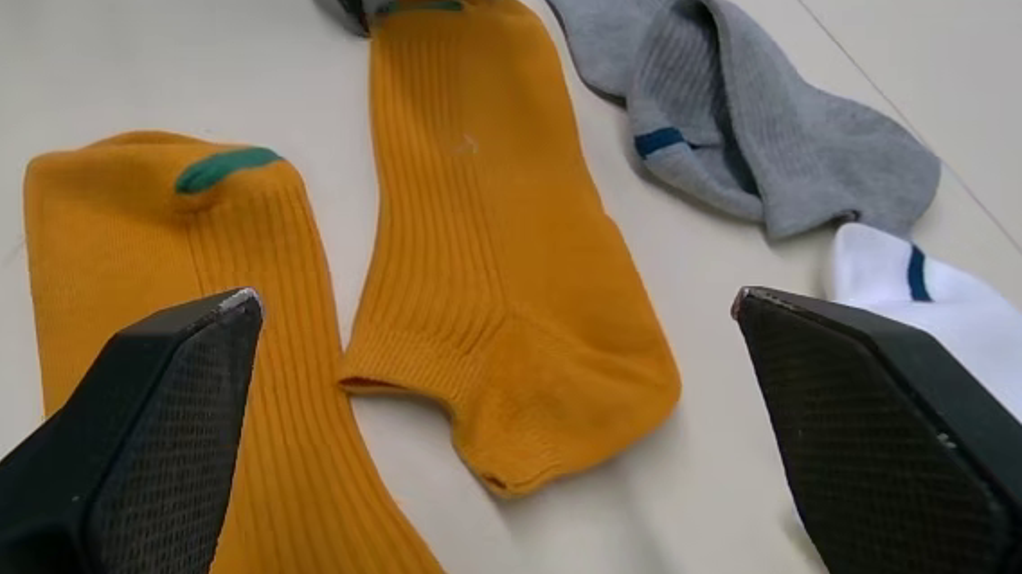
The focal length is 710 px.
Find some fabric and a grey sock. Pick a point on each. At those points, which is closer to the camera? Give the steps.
Fabric: pixel (508, 313), depth ≈ 21.4 cm
Grey sock: pixel (731, 130), depth ≈ 26.7 cm
Depths: 21.4 < 26.7
Answer: fabric
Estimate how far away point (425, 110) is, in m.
0.26
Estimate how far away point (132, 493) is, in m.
0.06
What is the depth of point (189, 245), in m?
0.20
